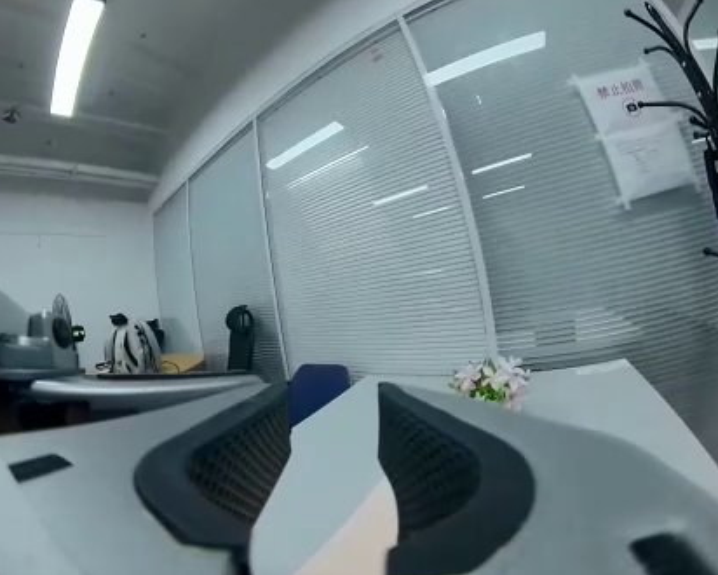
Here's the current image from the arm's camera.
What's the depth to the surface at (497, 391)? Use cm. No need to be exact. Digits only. 55
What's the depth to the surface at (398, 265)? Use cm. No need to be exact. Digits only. 106
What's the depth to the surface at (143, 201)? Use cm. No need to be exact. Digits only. 258
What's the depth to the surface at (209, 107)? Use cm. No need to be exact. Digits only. 175
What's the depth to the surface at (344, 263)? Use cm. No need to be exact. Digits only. 119
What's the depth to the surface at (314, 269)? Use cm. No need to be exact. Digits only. 128
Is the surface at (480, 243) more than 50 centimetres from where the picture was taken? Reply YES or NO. YES
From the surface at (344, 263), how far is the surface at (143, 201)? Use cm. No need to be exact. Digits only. 315
